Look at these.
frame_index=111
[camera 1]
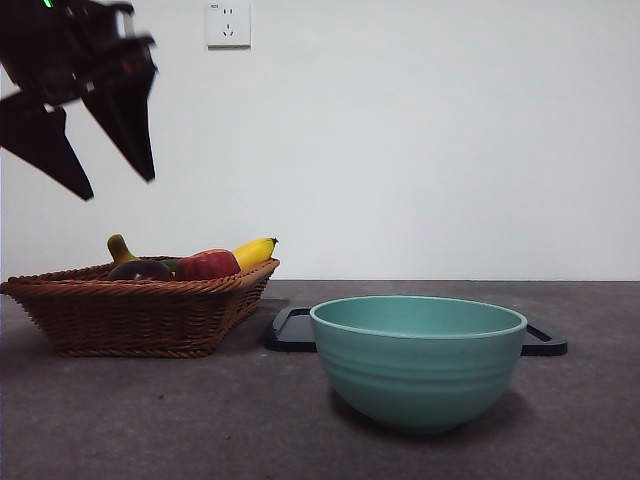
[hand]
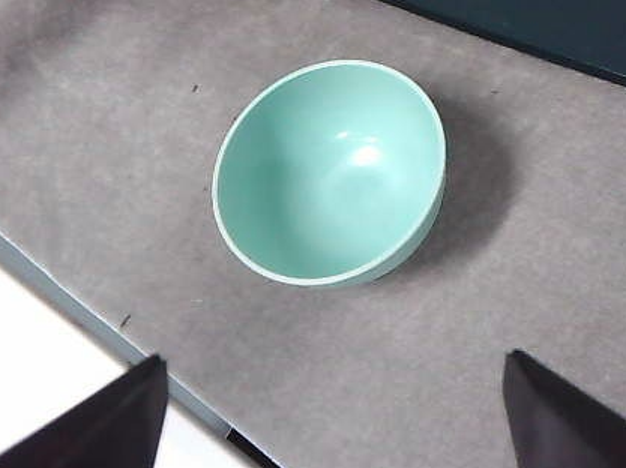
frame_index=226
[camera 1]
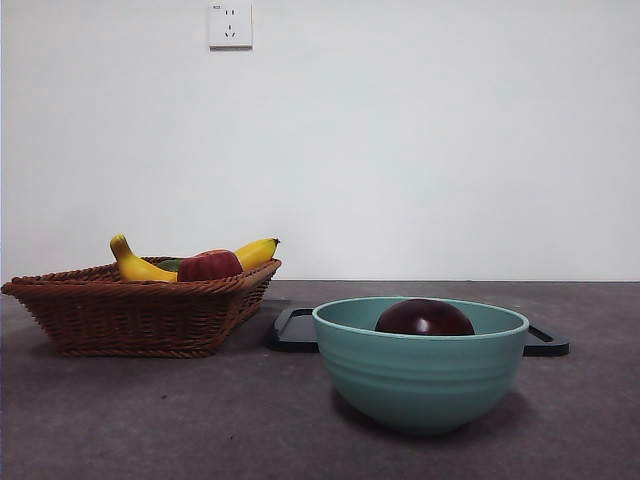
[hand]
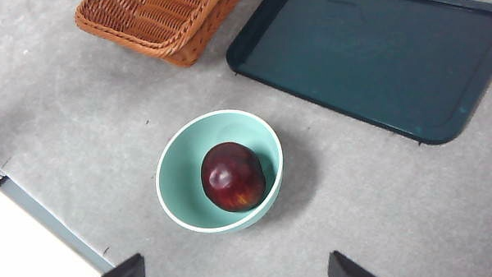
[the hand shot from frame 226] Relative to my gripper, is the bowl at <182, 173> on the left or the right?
left

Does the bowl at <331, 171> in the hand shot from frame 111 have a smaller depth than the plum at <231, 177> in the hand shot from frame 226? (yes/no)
no

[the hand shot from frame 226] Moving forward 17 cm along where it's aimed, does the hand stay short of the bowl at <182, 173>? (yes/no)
yes

